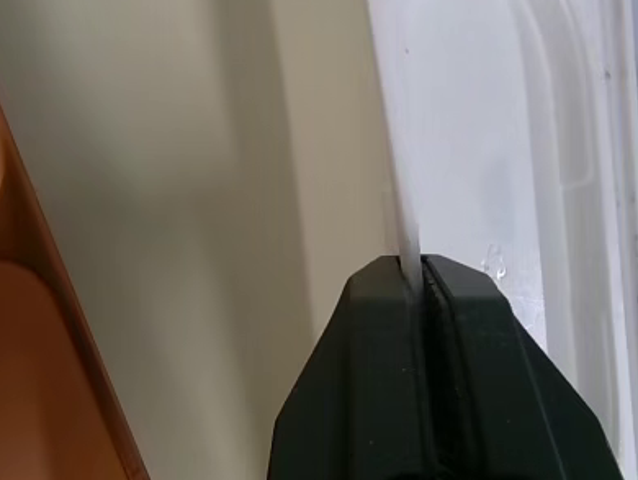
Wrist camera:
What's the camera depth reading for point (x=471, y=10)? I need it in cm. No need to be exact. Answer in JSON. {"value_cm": 15}
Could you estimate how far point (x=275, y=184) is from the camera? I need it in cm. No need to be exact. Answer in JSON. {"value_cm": 14}
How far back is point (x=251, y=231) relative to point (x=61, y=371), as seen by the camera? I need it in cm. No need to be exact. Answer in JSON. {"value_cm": 4}
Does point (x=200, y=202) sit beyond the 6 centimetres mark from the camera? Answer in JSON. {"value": true}
